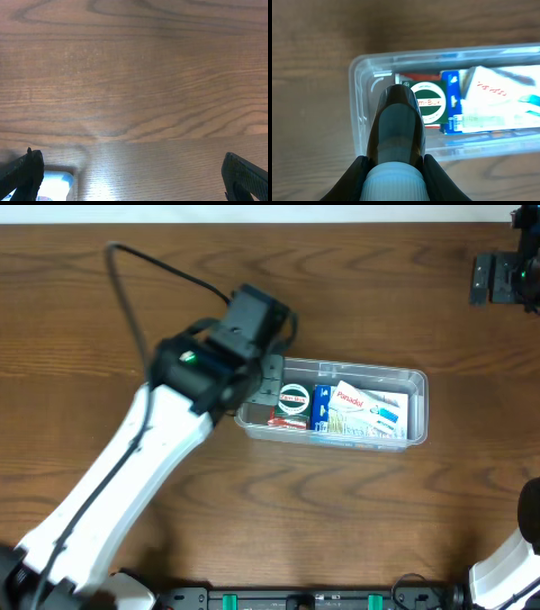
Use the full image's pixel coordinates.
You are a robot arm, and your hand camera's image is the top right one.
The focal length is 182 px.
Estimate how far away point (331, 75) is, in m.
0.306
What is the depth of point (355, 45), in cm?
30.7
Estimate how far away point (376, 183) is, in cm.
7.2
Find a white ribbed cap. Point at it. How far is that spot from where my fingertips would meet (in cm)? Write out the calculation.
Where the fingertips would meet: pixel (388, 165), depth ≈ 9.5 cm
White ribbed cap: pixel (394, 183), depth ≈ 7.0 cm
Ahead = object depth − fingertip depth = 7.0 − 9.5 = -2.5 cm
Right of the fingertips ≈ 0.3 cm
Down from the fingertips ≈ -0.2 cm
Total distance = √(ahead² + right² + down²) = √((-2.5)² + 0.3² + (-0.2)²) = 2.5 cm
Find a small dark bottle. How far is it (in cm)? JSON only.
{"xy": [397, 126], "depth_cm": 10.0}
